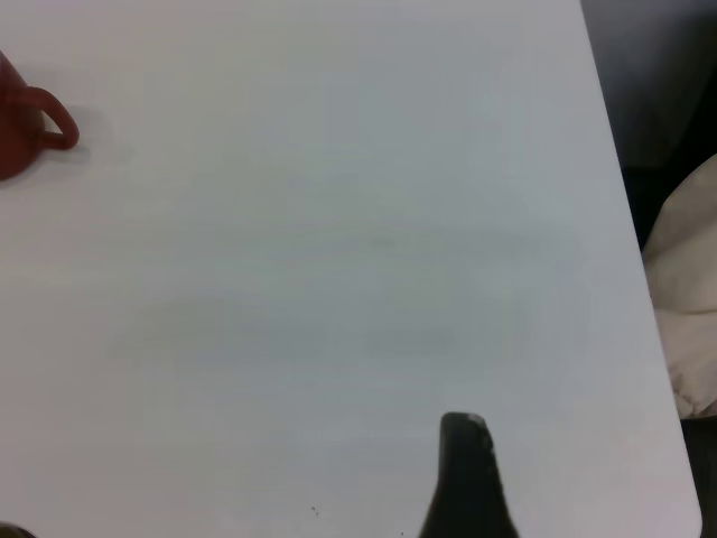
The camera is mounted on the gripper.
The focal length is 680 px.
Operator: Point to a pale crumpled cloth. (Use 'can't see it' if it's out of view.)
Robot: (686, 303)
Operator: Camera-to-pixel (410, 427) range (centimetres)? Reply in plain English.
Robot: The range from the camera to pixel (410, 427) is 44.7 cm.
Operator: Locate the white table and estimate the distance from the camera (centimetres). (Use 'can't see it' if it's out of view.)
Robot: (337, 281), 50.0 cm
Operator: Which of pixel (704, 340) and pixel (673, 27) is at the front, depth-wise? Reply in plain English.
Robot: Of pixel (673, 27) and pixel (704, 340), the one nearer the lens is pixel (704, 340).
